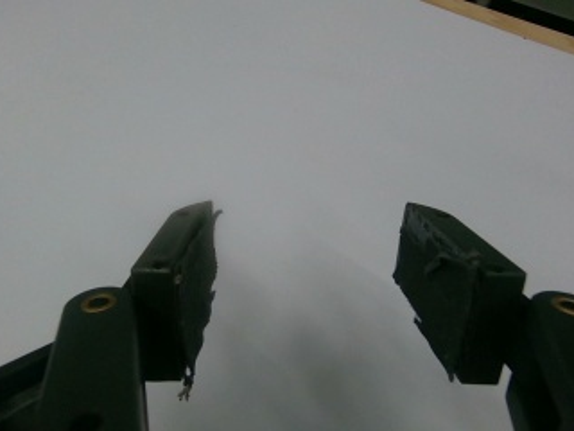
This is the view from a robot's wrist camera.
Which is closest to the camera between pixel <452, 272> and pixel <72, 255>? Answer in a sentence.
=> The nearer one is pixel <452, 272>.
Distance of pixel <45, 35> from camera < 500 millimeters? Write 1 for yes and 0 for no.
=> 1
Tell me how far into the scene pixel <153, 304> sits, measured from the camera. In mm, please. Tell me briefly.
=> Roughly 69 millimeters from the viewpoint.
